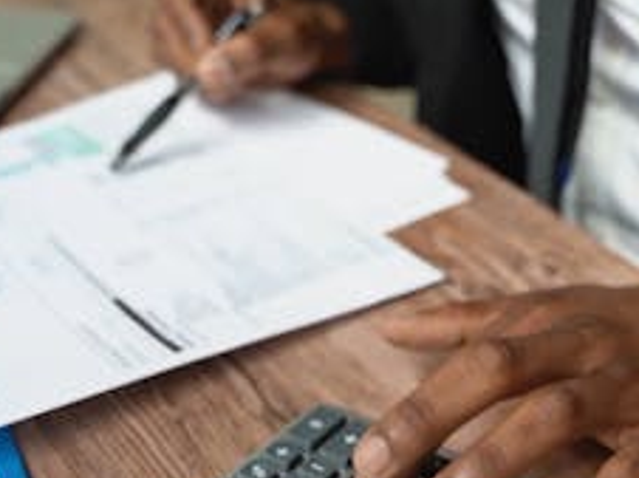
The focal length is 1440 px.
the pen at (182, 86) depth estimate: 75.3 cm
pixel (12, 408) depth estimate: 52.7 cm
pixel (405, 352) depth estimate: 57.2 cm
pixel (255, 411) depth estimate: 54.3 cm
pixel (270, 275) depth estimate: 61.0 cm
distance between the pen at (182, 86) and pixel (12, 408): 28.0 cm
